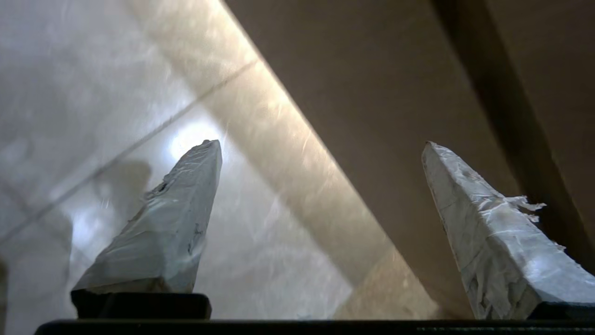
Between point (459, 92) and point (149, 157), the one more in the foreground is point (459, 92).
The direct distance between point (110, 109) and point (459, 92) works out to 51.5 cm.
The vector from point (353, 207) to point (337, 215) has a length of 4.2 cm.
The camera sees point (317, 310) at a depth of 66.4 cm.
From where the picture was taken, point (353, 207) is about 67.4 cm away.
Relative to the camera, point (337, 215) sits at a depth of 65.9 cm.
